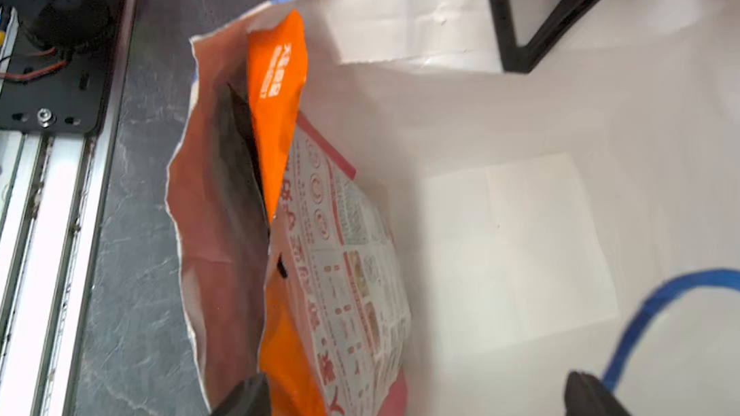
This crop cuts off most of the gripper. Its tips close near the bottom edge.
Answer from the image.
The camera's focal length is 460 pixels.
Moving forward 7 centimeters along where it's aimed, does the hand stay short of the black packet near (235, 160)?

yes

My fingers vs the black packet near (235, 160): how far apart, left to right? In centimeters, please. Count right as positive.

-7.9

